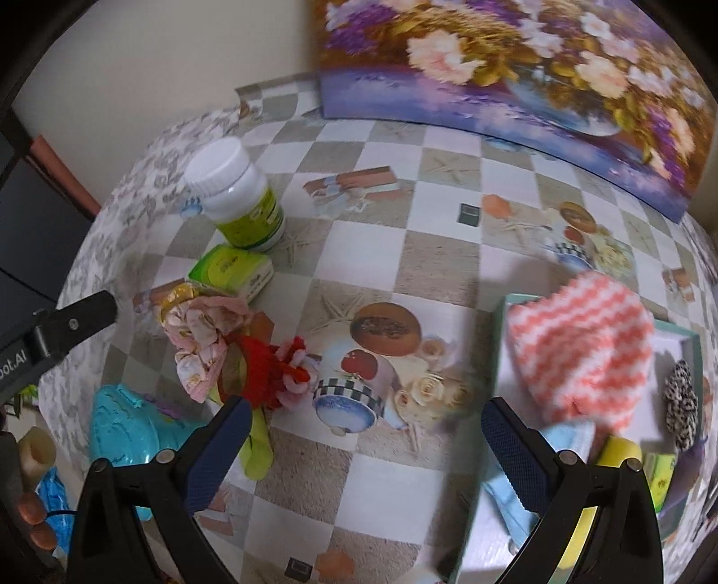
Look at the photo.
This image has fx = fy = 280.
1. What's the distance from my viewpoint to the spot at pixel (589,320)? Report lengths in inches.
6.2
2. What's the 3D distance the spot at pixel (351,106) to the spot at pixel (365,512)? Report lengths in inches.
16.8
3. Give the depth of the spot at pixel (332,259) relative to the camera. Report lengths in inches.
8.9
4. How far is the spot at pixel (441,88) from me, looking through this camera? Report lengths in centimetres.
23.2
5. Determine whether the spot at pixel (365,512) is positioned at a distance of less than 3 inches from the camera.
no
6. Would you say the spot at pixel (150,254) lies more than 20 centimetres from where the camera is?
yes
